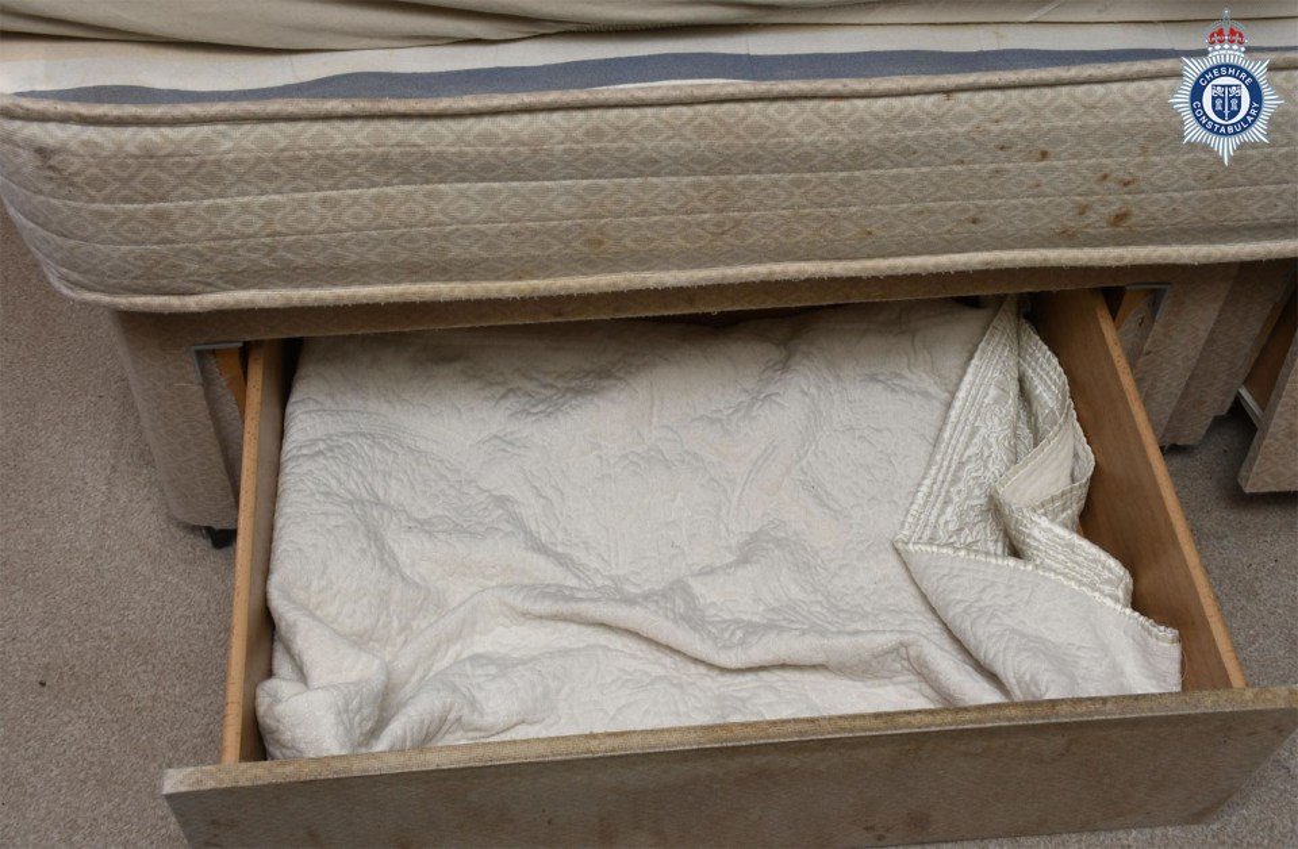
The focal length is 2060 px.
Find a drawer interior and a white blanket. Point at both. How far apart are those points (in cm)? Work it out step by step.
Drawer interior: pixel (1106, 518), depth ≈ 152.4 cm
White blanket: pixel (683, 531), depth ≈ 155.3 cm
Difference in the image plane ≈ 31.3 cm
Depth difference = 155.3 - 152.4 = 2.9 cm
Straight-line distance = √(difference in the image plane² + depth difference²) = √(31.3² + 2.9²) = 31.4 cm
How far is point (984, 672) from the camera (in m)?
1.45
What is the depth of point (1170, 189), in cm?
139.4
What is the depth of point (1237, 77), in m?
1.36
